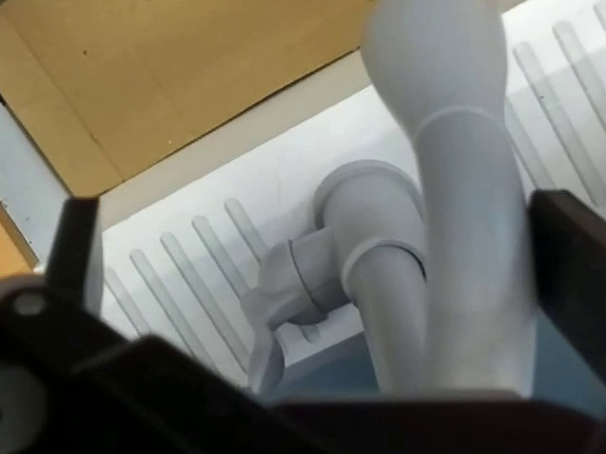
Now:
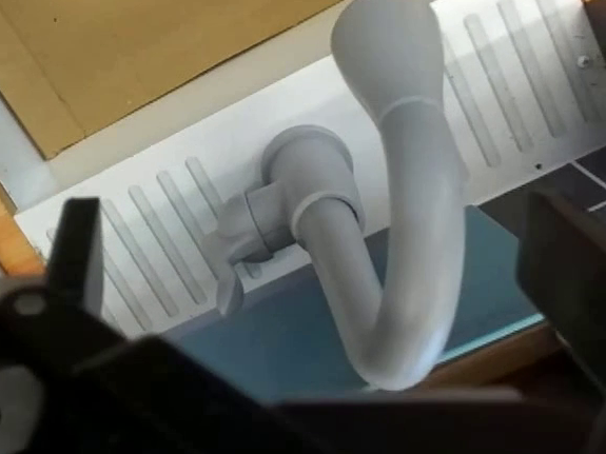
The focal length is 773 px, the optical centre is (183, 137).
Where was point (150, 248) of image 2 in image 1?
[187, 305]
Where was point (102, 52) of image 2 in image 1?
[138, 86]
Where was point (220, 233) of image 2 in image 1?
[262, 289]
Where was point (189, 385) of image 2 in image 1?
on the gripper
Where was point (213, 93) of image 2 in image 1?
[259, 126]
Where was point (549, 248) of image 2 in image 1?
on the gripper
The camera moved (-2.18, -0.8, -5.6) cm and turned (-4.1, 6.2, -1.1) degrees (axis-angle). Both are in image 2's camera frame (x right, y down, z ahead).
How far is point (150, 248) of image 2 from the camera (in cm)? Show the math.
In image 1: (187, 305)
Lens distortion: small
Without the rotation = (187, 305) rotated by (4.1, -6.2, 1.1) degrees = (101, 248)
Shift in x = 101 - 150 = -49 px
Pixels from centre = 101 - 183 = -82 px
Depth = (focal length * move right - pixels from centre * move ahead) / shift = (773 * (-2.18) - (-82) * (-5.6)) / (-49) = (-1685.14 - 459.2) / (-49) = -2144.34 / (-49) = 43.8 cm
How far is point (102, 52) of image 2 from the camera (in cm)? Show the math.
In image 1: (138, 86)
Lens distortion: small
Without the rotation = (138, 86) rotated by (4.1, -6.2, 1.1) degrees = (54, 27)
Shift in x = 54 - 102 = -48 px
Pixels from centre = 54 - 183 = -129 px
Depth = (focal length * move right - pixels from centre * move ahead) / shift = (773 * (-2.18) - (-129) * (-5.6)) / (-48) = (-1685.14 - 722.4) / (-48) = -2407.54 / (-48) = 50.2 cm
